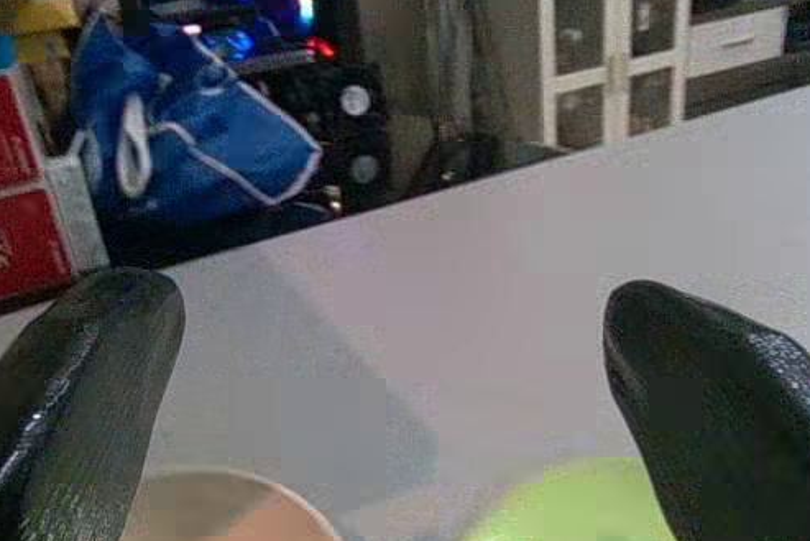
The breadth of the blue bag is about 23.9 cm.
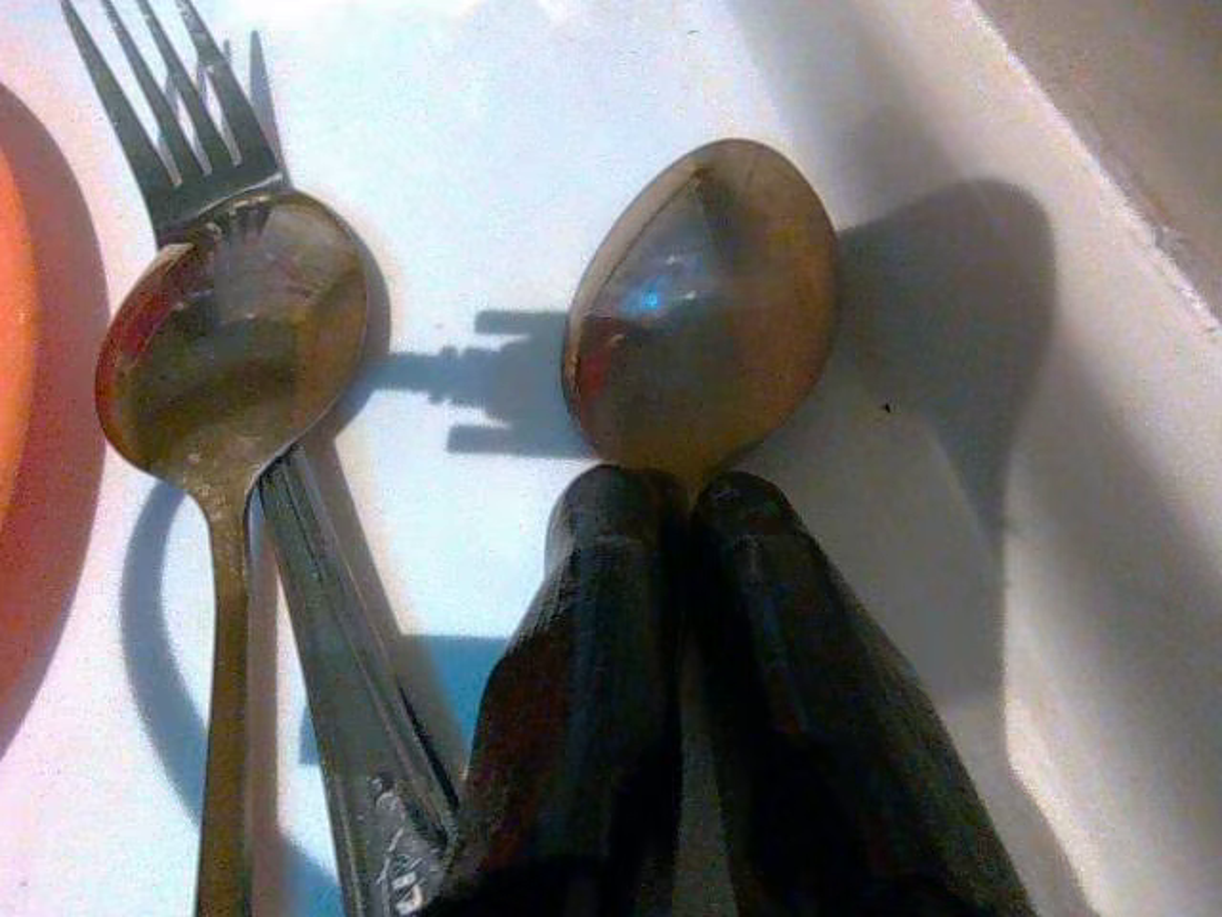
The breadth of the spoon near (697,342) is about 4.6 cm.
